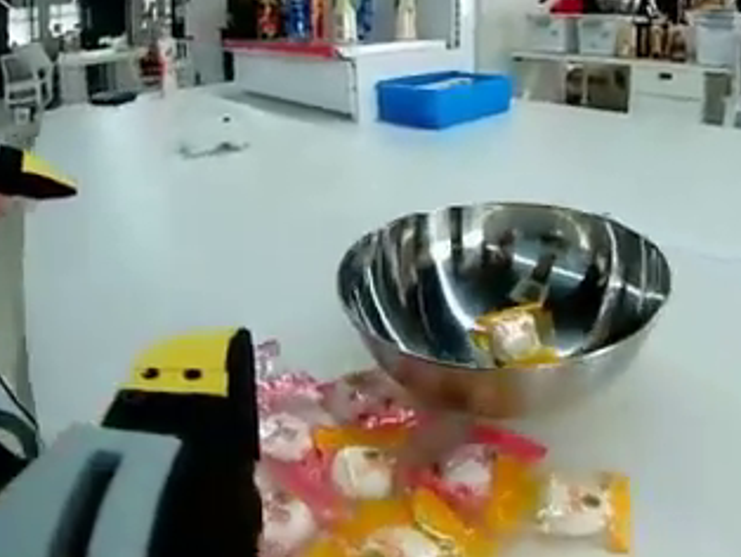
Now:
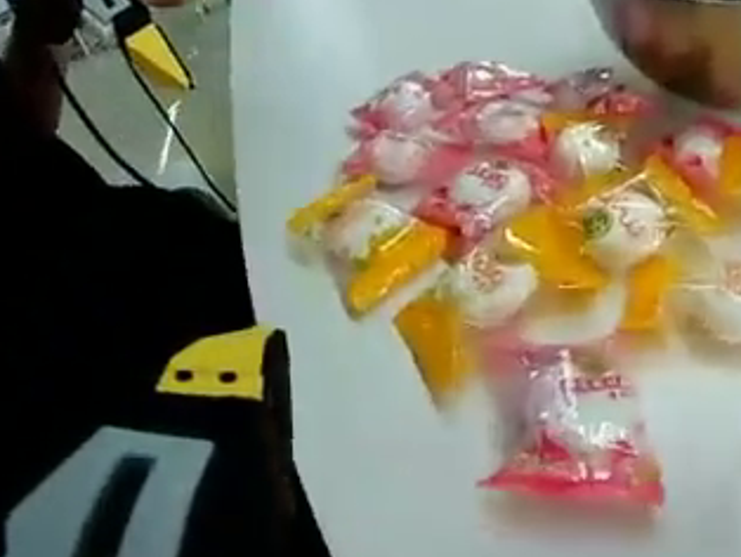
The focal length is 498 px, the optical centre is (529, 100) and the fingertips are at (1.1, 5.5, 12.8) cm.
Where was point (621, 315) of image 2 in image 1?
out of view
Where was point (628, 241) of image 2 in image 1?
out of view
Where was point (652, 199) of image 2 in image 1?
[424, 535]
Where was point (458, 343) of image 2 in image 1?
out of view
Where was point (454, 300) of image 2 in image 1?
out of view
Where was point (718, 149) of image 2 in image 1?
[486, 475]
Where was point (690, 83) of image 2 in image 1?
[457, 406]
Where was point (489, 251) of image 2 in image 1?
out of view
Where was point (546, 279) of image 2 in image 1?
out of view
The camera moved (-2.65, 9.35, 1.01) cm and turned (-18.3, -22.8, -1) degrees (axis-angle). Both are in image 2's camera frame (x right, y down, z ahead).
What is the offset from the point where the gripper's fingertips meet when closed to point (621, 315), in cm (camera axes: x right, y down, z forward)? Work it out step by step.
In image 1: out of view, so can't triangulate
Depth by eye ≈ 16.5 cm
Right of the camera ≈ 3.3 cm
Down from the camera ≈ 7.7 cm
Offset = (right, down, depth) - fingertips = (3.3, 7.7, 16.5) - (1.1, 5.5, 12.8) = (2.2, 2.2, 3.7) cm
Is that point where the fingertips would close? no
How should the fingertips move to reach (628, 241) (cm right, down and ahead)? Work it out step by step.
In image 1: out of view, so can't triangulate
Depth by eye ≈ 18.7 cm
Right of the camera ≈ 3.9 cm
Down from the camera ≈ 5.5 cm
Offset = (right, down, depth) - fingertips = (3.9, 5.5, 18.7) - (1.1, 5.5, 12.8) = (2.8, 0.0, 5.9) cm
Is that point where the fingertips would close? no
